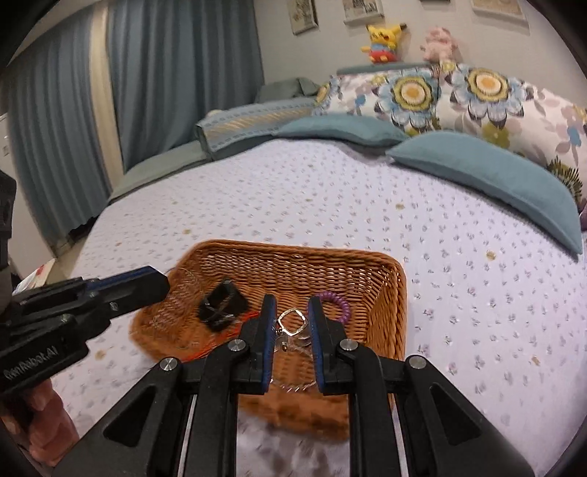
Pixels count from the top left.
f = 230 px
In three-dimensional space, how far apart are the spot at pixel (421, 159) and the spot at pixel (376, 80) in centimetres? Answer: The distance from the spot at pixel (421, 159) to the spot at pixel (376, 80) is 52.3 centimetres.
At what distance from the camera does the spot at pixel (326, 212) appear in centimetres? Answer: From the lens, the spot at pixel (326, 212) is about 47.6 centimetres away.
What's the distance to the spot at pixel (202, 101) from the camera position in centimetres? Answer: Along the camera's viewing axis, the spot at pixel (202, 101) is 175.8 centimetres out.
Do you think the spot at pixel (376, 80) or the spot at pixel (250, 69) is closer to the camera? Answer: In this photo, of the spot at pixel (376, 80) and the spot at pixel (250, 69), the one closer to the camera is the spot at pixel (376, 80).
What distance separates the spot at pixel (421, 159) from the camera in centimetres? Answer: The range from the camera to the spot at pixel (421, 159) is 51.2 centimetres.
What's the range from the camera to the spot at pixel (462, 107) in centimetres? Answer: The camera is separated from the spot at pixel (462, 107) by 48.0 centimetres.
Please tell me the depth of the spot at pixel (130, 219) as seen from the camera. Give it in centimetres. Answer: By my estimate, the spot at pixel (130, 219) is 58.5 centimetres from the camera.
